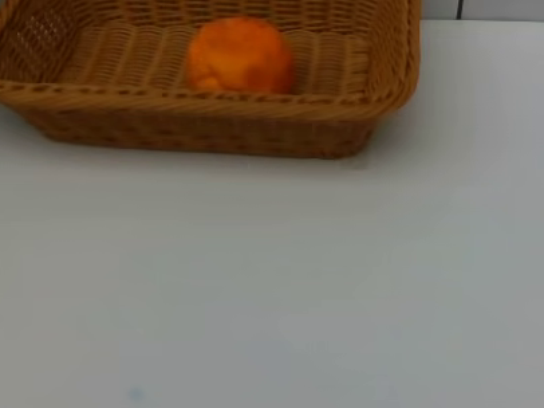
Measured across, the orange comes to 7.2 cm.
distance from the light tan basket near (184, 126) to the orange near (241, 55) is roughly 6.0 cm
